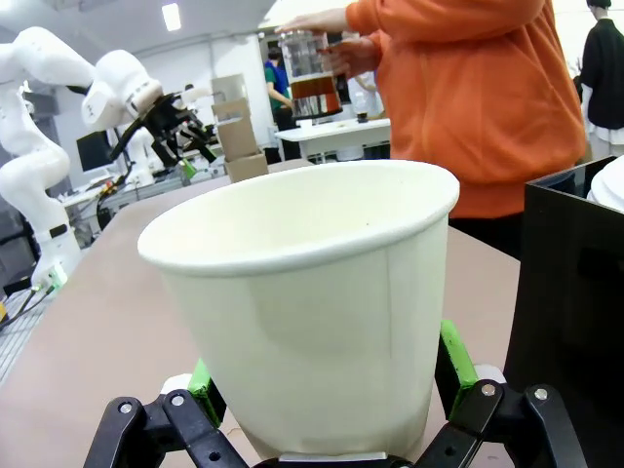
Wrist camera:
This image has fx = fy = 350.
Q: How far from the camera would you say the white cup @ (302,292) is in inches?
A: 2.5
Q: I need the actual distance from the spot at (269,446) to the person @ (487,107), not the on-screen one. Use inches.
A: 18.5
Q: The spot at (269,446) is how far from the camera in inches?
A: 3.8
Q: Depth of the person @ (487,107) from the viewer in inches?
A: 16.3
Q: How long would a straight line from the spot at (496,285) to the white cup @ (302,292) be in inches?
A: 11.9
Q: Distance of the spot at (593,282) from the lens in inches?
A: 4.6
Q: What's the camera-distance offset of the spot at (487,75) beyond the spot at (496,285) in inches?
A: 3.7
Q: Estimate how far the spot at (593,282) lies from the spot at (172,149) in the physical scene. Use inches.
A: 27.3
